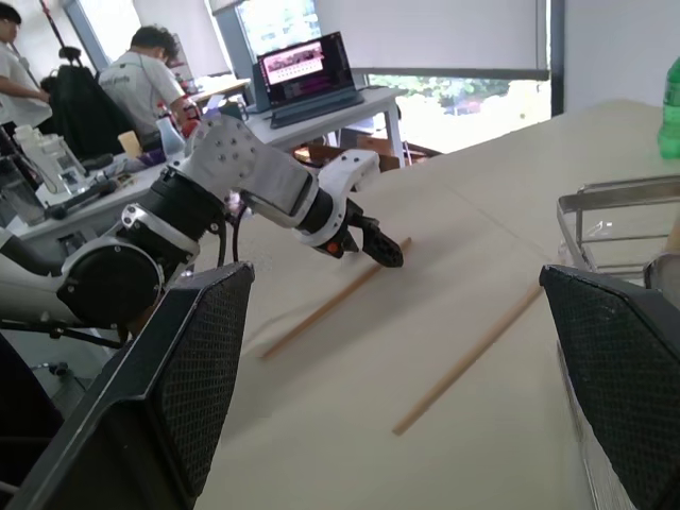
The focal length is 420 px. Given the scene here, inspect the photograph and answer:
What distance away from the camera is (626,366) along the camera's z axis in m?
0.07

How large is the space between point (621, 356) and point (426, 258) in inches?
16.56

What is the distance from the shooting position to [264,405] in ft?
1.18

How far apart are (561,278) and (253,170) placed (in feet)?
1.00

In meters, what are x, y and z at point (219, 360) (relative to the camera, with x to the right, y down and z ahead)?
(-0.021, 0.019, 0.077)

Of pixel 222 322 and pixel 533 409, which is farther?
pixel 533 409

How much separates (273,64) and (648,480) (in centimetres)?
162.5

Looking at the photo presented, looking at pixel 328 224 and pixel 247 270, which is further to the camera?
pixel 328 224

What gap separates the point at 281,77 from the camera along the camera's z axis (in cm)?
151.7

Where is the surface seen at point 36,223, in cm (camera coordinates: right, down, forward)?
(-83.5, -8.5, 116.1)

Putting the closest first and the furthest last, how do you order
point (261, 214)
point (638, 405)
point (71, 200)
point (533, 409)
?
point (638, 405)
point (533, 409)
point (261, 214)
point (71, 200)

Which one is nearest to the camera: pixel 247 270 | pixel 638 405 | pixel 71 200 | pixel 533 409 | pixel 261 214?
pixel 638 405

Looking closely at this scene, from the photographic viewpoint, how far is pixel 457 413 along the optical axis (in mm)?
306

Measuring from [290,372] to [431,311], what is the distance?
0.479 ft

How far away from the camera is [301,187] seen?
0.39m

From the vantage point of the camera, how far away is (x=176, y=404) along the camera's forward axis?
0.06 meters

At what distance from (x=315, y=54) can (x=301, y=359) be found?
1.37 meters

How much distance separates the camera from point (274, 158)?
37.2cm

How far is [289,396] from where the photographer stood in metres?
0.36

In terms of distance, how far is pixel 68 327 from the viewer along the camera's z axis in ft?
1.09

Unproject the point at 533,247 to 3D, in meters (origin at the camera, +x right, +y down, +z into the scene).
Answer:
(0.215, -0.008, 0.455)

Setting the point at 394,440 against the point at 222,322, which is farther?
the point at 394,440

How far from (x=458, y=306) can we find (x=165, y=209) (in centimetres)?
27.8
